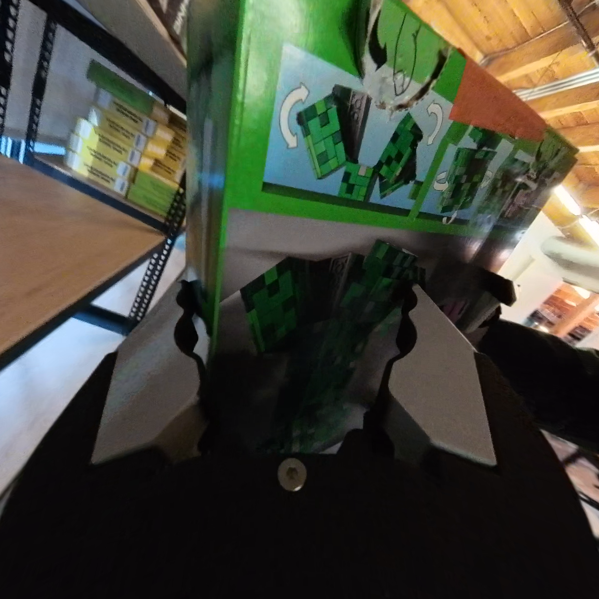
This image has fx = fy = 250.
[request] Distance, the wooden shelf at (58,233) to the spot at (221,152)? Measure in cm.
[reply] 89.0 centimetres or so.
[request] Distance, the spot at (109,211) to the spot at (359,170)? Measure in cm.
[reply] 117.2 centimetres or so.
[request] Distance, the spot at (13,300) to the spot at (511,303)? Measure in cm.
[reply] 72.3 centimetres or so.
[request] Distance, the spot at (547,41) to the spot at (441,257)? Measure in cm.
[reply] 380.1 centimetres or so.
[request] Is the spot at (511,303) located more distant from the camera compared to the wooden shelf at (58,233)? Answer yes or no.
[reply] no
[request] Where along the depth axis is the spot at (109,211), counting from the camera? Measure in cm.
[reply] It's 95.0 centimetres away.
